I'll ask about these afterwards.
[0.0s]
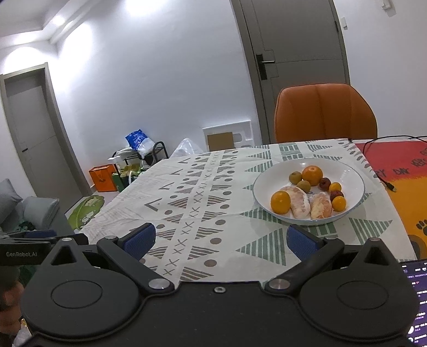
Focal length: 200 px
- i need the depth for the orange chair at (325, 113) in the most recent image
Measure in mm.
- 786 mm
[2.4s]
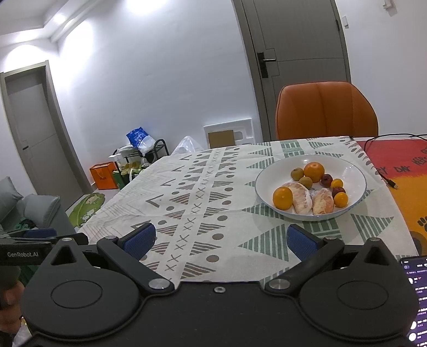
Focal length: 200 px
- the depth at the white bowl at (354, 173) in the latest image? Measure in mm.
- 327 mm
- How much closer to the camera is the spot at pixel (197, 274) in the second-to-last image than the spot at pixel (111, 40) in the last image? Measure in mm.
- 1455 mm
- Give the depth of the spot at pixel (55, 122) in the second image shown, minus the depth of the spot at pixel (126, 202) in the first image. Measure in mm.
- 1632 mm
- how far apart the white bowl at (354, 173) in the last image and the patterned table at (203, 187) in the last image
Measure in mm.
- 329 mm
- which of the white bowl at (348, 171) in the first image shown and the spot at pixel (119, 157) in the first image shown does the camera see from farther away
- the spot at pixel (119, 157) in the first image shown
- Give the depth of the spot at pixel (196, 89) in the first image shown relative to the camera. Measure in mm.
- 1807 mm
